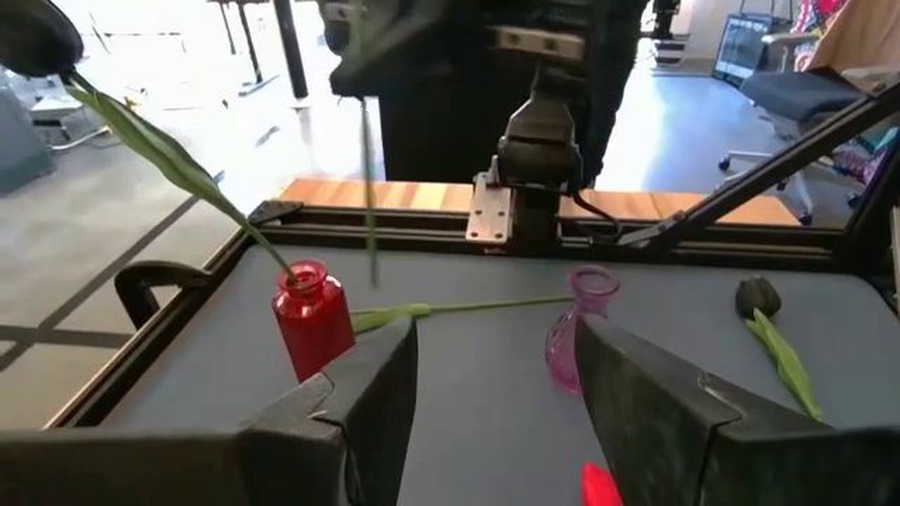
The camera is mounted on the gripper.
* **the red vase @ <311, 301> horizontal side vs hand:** Left
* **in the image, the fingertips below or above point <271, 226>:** Below
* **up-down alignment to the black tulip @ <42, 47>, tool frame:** 7.5cm up
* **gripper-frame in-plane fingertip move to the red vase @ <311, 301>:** 11.1cm to the left, 8.2cm down
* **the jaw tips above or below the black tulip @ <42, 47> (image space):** Below
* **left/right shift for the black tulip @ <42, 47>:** 19.7cm to the left
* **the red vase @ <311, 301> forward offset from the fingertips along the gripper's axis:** 19.2cm
